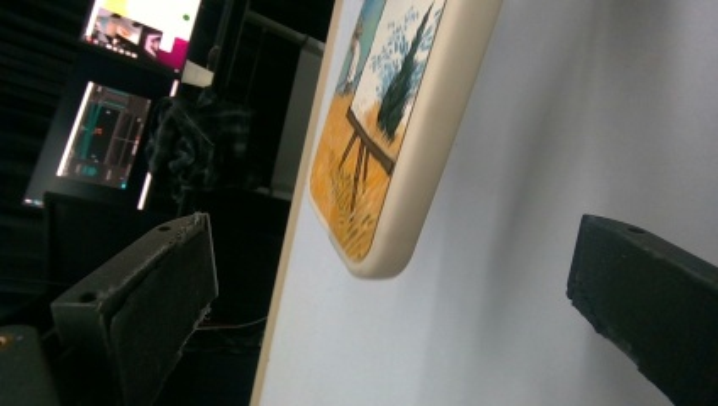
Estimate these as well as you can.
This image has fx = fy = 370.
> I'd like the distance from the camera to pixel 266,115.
The range from the camera to pixel 266,115 is 176.4 centimetres.
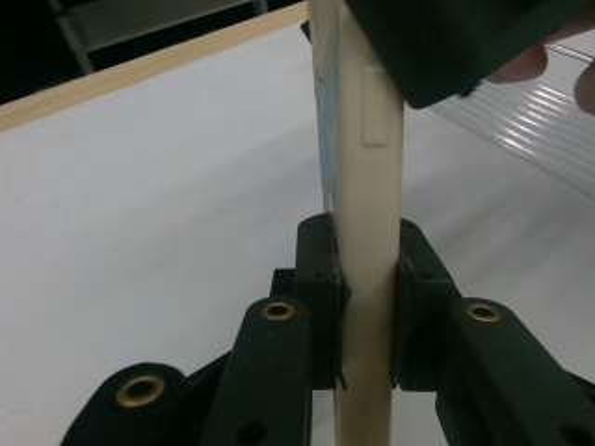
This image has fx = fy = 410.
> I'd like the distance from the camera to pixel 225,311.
The range from the camera to pixel 225,311 is 19.9 centimetres.
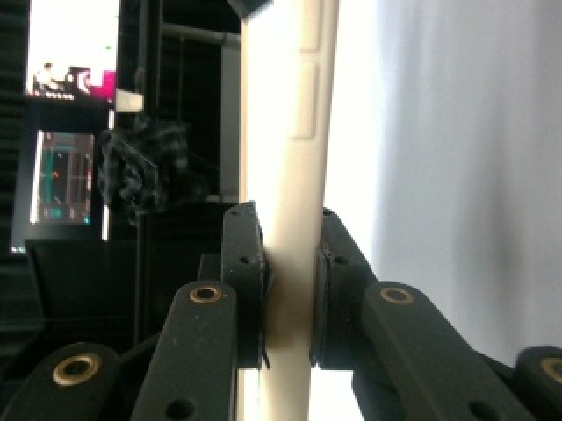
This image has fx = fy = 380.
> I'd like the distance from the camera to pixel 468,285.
The range from the camera to pixel 468,285 is 16.7 centimetres.
